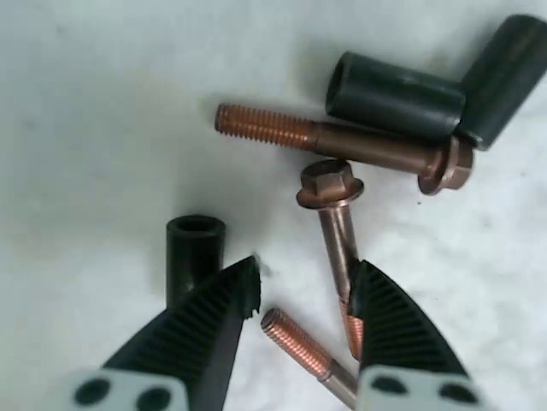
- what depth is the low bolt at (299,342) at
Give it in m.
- 0.133 m
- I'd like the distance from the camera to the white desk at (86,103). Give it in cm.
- 11.0 cm
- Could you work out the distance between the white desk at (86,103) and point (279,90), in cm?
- 5.5 cm
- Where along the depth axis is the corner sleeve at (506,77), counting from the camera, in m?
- 0.102 m
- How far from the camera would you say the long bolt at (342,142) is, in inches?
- 4.2 in
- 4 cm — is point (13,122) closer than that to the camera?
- No
